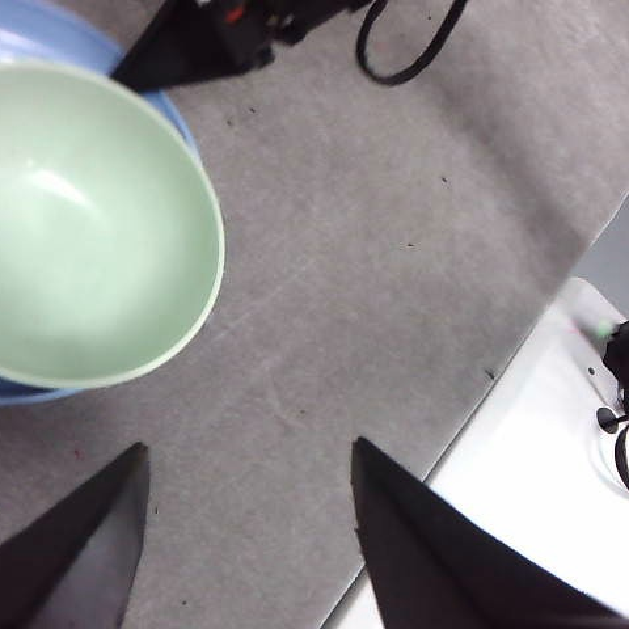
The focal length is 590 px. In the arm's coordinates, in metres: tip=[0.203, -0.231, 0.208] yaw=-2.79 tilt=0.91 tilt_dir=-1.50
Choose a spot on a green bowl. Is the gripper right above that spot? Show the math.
Green bowl: at (46, 219)
Going straight down, the gripper lands at: (117, 561)
Error right in the picture ≈ -0.057 m
Error up in the picture ≈ 0.146 m
Picture right, in the arm's axes = (cos(yaw), sin(yaw)) = (cos(-2.79), sin(-2.79)) = (-0.939, -0.344)
Picture up, in the arm's axes = (-sin(yaw), cos(yaw)) = (0.344, -0.939)
Move = error right · picture right + error up · picture up = -0.057 · (-0.939, -0.344) + 0.146 · (0.344, -0.939) = (0.104, -0.117) m
Target = tip + move = (0.203, -0.231) + (0.104, -0.117) = (0.307, -0.348) m
Length of the move = √(0.104² + (-0.117)²) = 0.157 m
Lined up (within 0.02 m)? 0.157 ≥ 0.02, so no
